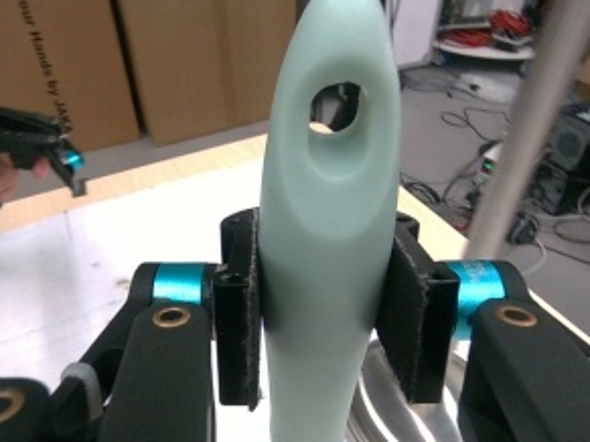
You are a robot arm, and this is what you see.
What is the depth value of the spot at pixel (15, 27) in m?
~1.57 metres
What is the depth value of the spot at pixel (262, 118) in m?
~2.23 metres
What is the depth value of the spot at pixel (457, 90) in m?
~2.51 metres
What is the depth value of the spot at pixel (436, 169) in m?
~1.92 metres
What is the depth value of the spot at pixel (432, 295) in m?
~0.08 metres
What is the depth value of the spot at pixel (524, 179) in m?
~0.21 metres
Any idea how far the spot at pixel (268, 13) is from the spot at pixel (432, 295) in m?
~2.10 metres
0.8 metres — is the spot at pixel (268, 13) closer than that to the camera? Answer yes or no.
No
